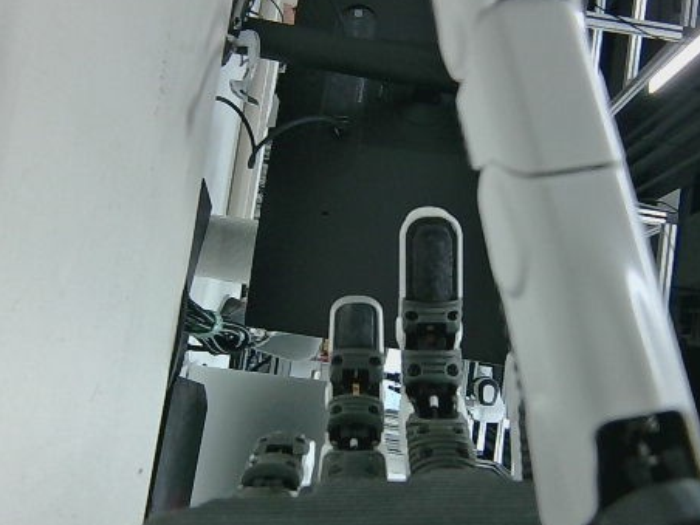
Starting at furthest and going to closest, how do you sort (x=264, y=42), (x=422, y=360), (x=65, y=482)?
(x=264, y=42)
(x=65, y=482)
(x=422, y=360)

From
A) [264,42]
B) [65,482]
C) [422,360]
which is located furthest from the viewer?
[264,42]

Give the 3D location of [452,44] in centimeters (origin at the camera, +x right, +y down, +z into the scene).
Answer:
(1.4, -3.0, 9.8)

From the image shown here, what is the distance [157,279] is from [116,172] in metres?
0.119

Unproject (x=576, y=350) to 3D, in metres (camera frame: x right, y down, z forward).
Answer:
(0.026, 0.010, 0.081)

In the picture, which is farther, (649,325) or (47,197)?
(47,197)

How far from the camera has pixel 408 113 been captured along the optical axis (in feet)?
2.526

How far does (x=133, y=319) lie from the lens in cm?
47.8

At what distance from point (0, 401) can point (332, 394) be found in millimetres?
176

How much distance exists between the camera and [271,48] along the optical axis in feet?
2.265

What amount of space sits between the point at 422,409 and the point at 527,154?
126mm

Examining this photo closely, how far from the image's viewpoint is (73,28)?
34.0 cm

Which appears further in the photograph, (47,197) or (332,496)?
(47,197)

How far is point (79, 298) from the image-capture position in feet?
1.265

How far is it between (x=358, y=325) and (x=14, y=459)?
20.7 centimetres

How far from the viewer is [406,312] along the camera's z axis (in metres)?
0.213

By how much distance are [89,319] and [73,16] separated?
16.0 centimetres

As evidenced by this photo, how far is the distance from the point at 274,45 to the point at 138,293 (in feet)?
1.036

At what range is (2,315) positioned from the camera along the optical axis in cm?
30.9

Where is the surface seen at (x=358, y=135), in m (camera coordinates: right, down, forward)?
(0.009, -0.135, 0.774)

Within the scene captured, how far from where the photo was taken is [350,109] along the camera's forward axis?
781mm

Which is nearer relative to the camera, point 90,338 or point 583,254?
point 583,254

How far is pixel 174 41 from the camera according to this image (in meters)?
0.480
